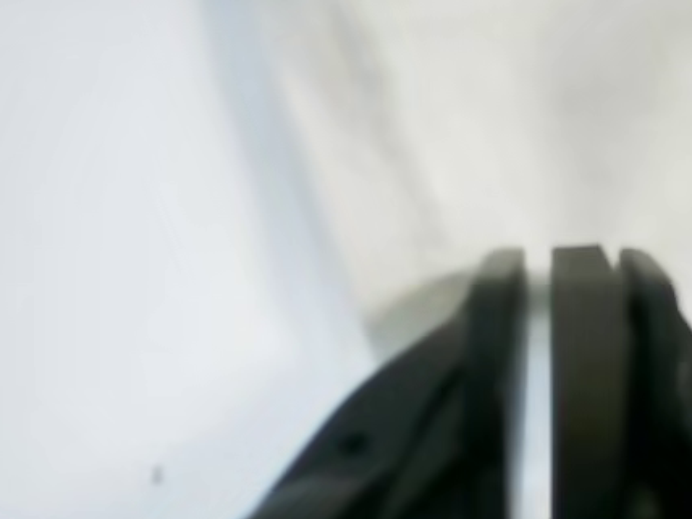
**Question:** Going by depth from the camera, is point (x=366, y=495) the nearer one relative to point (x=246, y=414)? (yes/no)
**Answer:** yes

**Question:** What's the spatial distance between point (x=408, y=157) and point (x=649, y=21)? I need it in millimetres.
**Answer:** 39

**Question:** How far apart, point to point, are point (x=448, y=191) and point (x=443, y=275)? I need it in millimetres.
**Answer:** 12

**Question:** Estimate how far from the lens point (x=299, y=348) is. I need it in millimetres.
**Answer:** 136

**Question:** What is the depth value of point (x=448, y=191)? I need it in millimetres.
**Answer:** 128

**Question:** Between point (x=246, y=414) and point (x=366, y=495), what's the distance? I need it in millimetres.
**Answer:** 63

